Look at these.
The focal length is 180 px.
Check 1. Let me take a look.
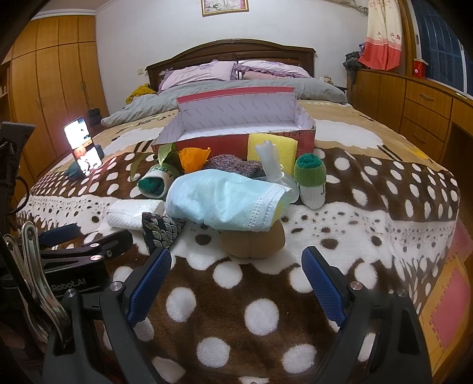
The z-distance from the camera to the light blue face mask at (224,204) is 144 millimetres.
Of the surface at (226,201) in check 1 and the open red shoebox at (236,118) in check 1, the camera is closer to the surface at (226,201) in check 1.
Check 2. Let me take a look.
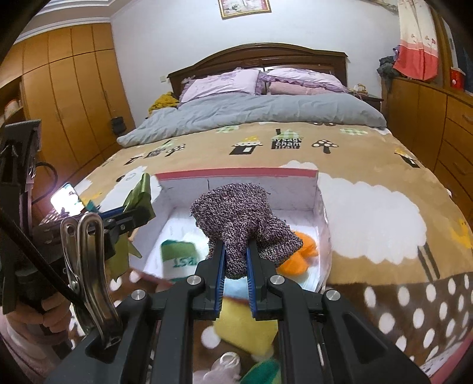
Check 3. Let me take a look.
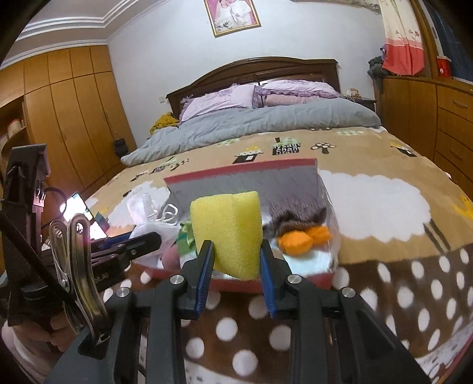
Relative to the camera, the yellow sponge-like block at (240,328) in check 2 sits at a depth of 146 millimetres.
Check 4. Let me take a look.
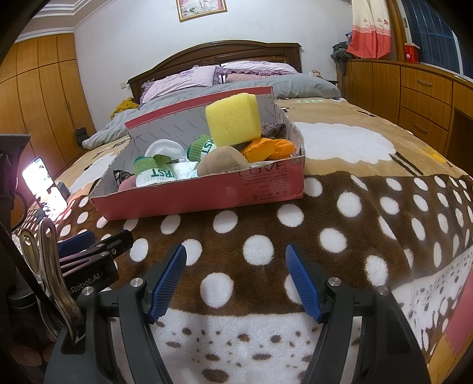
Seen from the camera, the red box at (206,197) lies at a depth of 182 millimetres.
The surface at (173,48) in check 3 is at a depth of 1619 millimetres.
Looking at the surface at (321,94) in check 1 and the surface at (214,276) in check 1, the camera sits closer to the surface at (214,276) in check 1.
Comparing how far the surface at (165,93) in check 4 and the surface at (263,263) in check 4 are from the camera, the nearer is the surface at (263,263) in check 4.
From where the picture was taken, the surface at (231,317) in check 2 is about 152 millimetres away.
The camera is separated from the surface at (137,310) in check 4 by 53 millimetres.
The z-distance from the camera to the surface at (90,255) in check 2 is 51 millimetres.
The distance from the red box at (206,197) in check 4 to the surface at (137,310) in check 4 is 136 millimetres.
